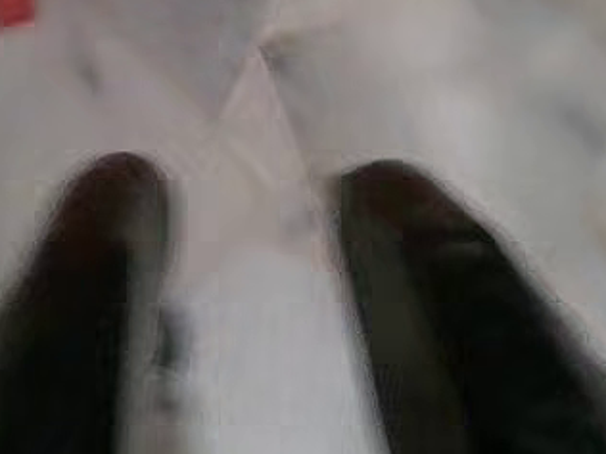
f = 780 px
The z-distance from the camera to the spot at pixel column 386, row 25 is 68.6 centimetres.
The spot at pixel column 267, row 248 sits 67.3 centimetres from the camera.
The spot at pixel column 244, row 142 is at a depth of 66.6 centimetres.
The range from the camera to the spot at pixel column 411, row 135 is 69.3 centimetres.
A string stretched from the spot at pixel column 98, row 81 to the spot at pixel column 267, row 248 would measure 20.3 centimetres.
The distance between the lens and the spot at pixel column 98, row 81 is 64.1 centimetres.
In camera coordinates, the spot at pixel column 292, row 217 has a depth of 67.6 centimetres.
